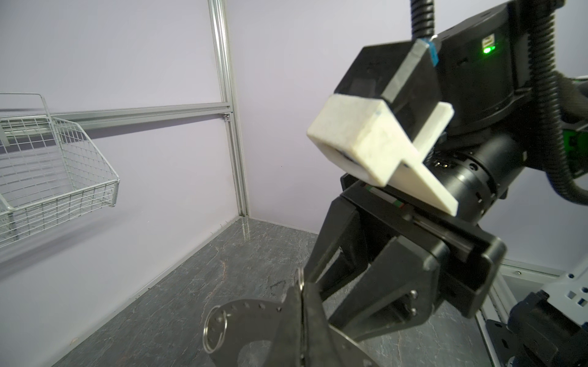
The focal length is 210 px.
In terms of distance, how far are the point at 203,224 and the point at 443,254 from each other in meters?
0.721

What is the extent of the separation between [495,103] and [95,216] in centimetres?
64.3

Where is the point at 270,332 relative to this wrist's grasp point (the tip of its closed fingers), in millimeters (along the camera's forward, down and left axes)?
(16, 25, 14)

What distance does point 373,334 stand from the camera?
0.113 metres

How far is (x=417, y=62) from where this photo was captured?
7.1cm

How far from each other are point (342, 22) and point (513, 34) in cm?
50.8

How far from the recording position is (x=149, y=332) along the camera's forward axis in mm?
414

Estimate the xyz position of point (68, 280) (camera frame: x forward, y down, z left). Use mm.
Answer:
(406, 184, 452)

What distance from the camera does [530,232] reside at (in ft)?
1.725

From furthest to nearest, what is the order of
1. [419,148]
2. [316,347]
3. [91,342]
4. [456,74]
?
[91,342]
[456,74]
[419,148]
[316,347]

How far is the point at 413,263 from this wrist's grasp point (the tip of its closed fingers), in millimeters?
60

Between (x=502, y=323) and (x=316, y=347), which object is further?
(x=502, y=323)

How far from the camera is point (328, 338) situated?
6.5 cm

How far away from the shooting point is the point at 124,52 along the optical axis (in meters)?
0.440

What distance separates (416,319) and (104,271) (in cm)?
61.4

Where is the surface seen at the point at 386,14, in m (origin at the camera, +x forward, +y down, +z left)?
(0.489, -0.370, -0.211)

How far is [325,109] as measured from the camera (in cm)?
8.9

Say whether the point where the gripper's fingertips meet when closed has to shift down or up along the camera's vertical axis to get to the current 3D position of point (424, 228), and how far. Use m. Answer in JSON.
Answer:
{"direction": "up", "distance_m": 0.025}

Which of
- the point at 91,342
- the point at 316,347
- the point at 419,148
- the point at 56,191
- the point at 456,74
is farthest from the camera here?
the point at 91,342

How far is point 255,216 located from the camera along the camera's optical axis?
0.861 meters

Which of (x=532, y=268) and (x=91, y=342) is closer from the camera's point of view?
(x=91, y=342)

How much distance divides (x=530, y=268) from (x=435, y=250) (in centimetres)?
70.6

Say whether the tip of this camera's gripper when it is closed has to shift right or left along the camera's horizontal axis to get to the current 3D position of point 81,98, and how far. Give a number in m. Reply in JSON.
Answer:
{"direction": "left", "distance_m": 0.403}

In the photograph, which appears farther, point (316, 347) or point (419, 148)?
point (419, 148)

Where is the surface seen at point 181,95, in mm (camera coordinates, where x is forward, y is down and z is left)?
(571, -219, 323)

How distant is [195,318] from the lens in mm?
436

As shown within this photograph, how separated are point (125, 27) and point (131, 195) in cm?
34.4
